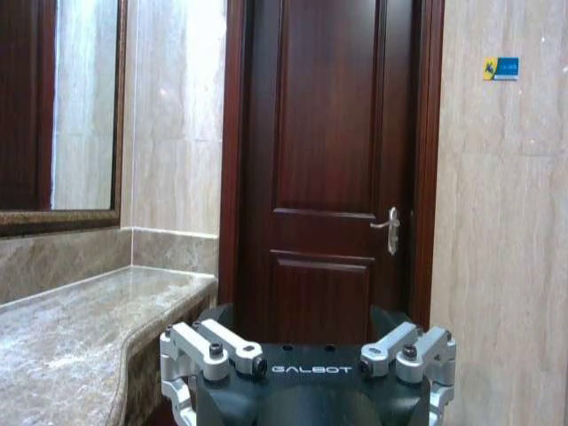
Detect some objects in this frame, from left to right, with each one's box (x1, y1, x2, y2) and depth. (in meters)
framed wall mirror: [0, 0, 127, 236]; 1.142 m
dark brown wooden door: [236, 0, 419, 343]; 1.195 m
blue and yellow sign: [484, 57, 519, 81]; 1.056 m

